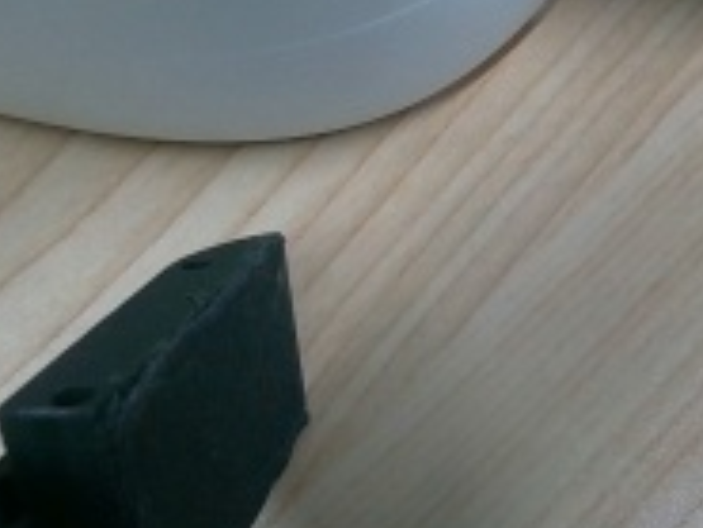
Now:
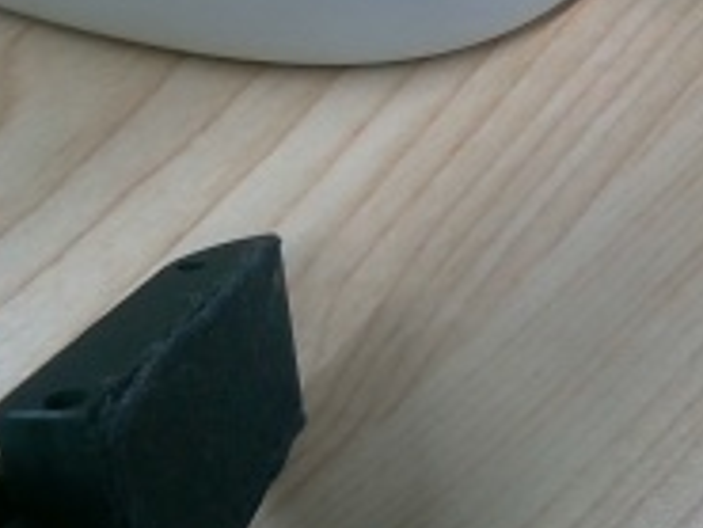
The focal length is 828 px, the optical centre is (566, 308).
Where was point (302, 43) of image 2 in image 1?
[191, 122]
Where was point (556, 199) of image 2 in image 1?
[457, 285]
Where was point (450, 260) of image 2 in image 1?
[342, 352]
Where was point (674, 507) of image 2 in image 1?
out of view
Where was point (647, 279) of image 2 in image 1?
[549, 372]
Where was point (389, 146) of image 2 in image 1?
[285, 227]
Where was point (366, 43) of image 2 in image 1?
[259, 121]
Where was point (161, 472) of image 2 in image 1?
on the gripper
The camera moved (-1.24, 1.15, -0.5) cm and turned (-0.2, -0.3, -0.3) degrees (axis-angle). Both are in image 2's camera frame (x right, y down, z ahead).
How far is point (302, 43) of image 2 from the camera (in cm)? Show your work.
Same point in image 1: (191, 122)
Lens distortion: small
Corrected for the turn = (191, 122) rotated by (0.2, 0.3, 0.3) degrees = (197, 117)
Disparity in x = 197 - 302 = -105 px
Pixels from centre = 197 - 566 = -369 px
Depth = (focal length × move right - pixels from centre × move ahead) / disparity = (828 × (-1.24) - (-369) × (-0.5)) / (-105) = (-1026.72 - 184.5) / (-105) = -1211.22 / (-105) = 11.5 cm
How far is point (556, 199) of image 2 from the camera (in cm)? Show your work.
Same point in image 1: (457, 285)
Lens distortion: small
Corrected for the turn = (457, 285) rotated by (0.2, 0.3, 0.3) degrees = (462, 282)
Disparity in x = 462 - 556 = -94 px
Pixels from centre = 462 - 566 = -104 px
Depth = (focal length × move right - pixels from centre × move ahead) / disparity = (828 × (-1.24) - (-104) × (-0.5)) / (-94) = (-1026.72 - 52) / (-94) = -1078.72 / (-94) = 11.5 cm
